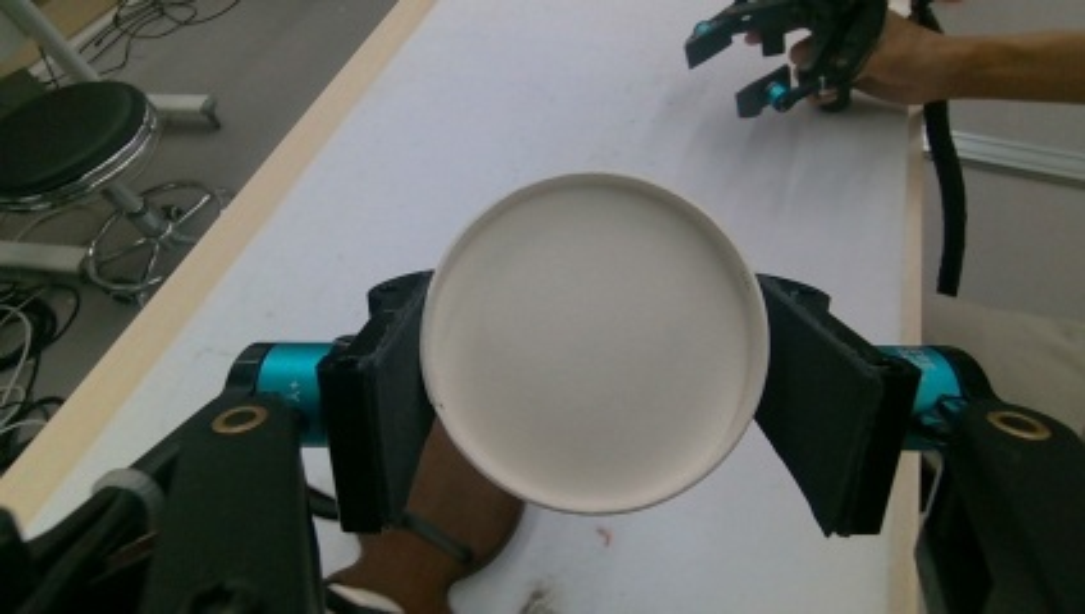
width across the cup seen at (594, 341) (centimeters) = 5.4
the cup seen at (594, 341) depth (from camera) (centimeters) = 8.9
